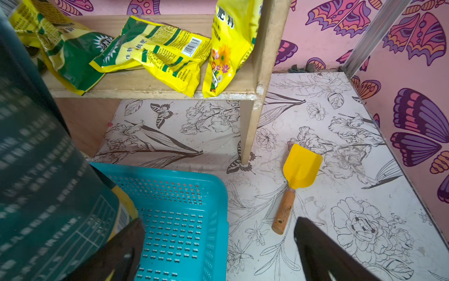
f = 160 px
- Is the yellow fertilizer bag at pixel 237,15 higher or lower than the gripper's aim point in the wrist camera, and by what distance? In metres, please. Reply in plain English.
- Jog 0.117 m up.
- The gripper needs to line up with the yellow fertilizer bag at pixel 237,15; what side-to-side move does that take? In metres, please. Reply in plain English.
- Maybe 0.014 m right.
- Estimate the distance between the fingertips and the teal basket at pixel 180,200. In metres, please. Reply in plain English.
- Around 0.249 m to the teal basket.
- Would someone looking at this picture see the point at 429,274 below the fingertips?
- Yes.
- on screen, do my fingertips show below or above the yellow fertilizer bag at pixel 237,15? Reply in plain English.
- In the image, the fingertips are below the yellow fertilizer bag at pixel 237,15.
